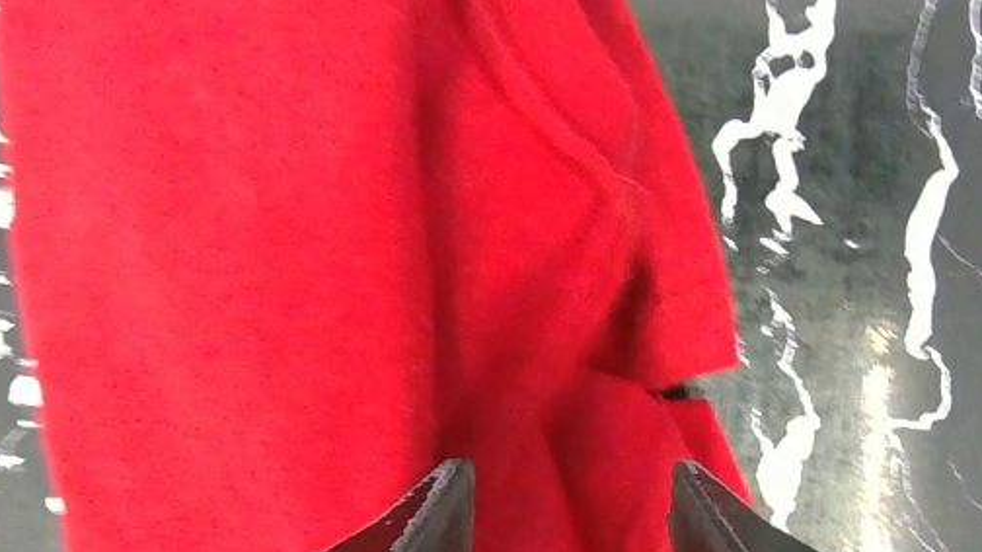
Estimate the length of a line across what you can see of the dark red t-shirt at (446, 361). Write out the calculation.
Physical size ≈ 16.7 cm
Edge pixels: (43, 397), (734, 336)
Size in the image = √((734 - 43)² + (397 - 336)²) = 694 px
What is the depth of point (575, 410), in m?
0.191
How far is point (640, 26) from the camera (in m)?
0.188
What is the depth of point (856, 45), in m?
0.191
